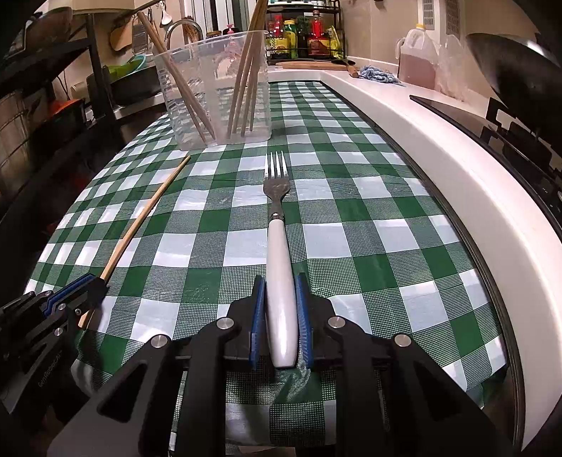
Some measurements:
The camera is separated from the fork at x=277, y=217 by 16.4 cm.
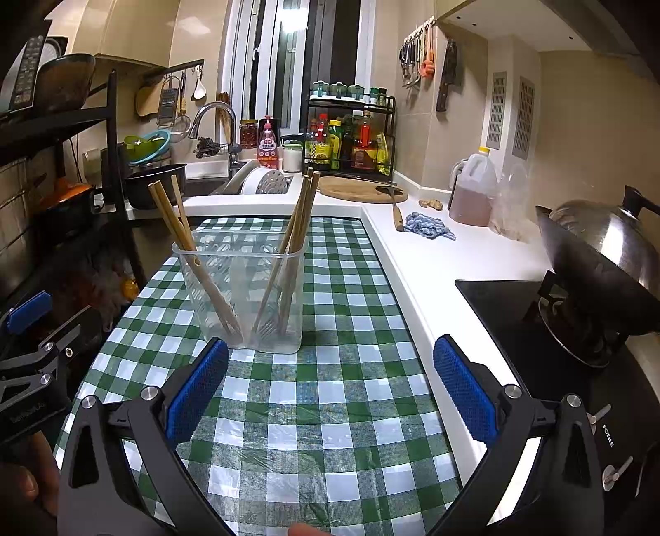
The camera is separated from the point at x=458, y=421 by 19.3 cm.
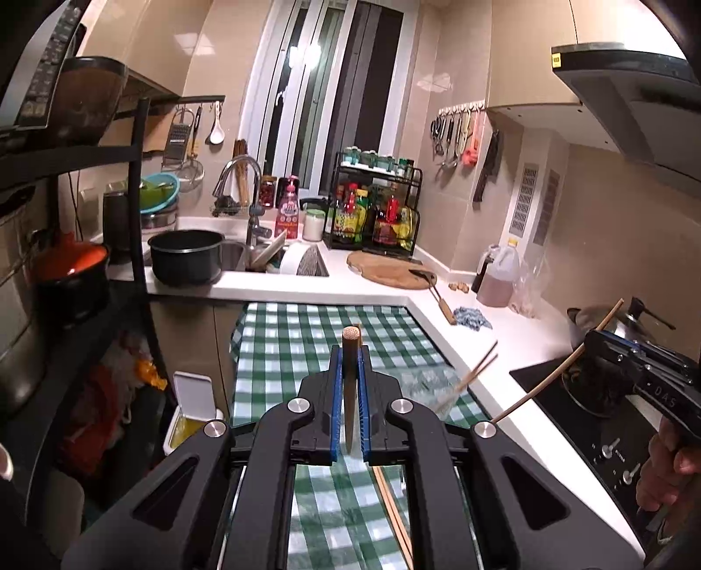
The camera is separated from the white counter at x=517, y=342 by 66.2 cm.
